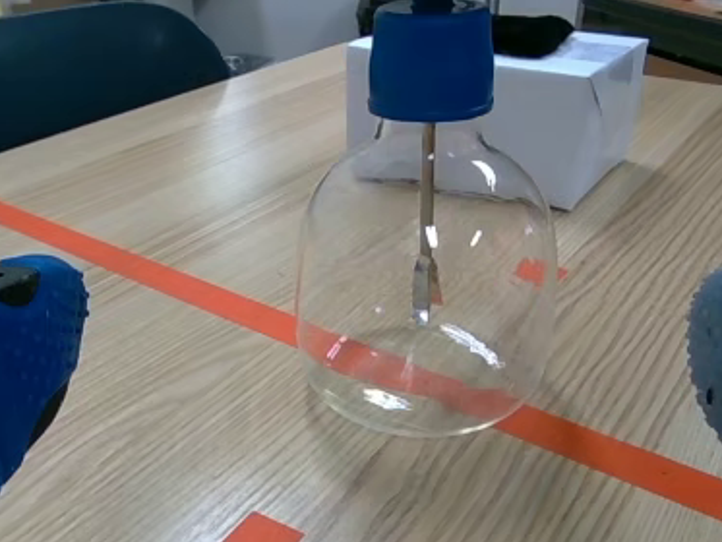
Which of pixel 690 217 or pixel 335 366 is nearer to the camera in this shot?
pixel 335 366

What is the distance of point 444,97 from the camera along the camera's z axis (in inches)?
9.19

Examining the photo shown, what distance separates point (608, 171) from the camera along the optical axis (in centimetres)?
49.6

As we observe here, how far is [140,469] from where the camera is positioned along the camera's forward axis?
25.4cm

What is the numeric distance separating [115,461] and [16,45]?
445 millimetres

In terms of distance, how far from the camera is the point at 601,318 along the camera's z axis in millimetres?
346

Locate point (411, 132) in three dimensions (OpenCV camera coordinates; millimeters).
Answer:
(15, -43, 240)

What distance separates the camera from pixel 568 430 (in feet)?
0.910

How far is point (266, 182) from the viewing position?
48.8 cm

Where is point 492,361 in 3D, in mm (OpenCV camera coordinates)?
(43, 30, 252)

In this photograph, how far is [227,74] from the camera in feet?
2.387

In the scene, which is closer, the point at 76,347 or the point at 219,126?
the point at 76,347

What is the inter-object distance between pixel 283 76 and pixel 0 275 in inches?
26.16

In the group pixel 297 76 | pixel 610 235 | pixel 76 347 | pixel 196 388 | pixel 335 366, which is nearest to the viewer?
pixel 76 347

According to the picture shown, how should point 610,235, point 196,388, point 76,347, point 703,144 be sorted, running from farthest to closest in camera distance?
point 703,144, point 610,235, point 196,388, point 76,347

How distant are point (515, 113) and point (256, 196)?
6.31 inches

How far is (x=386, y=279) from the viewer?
0.786 ft

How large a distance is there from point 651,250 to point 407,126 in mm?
220

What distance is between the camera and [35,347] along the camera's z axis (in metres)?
0.097

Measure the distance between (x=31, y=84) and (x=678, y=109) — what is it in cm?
51.9

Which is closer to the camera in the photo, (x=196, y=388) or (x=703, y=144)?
(x=196, y=388)

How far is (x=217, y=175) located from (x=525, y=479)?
31.8 cm

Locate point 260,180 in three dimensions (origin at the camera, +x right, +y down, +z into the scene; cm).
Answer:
(-6.5, -5.8, 49.2)
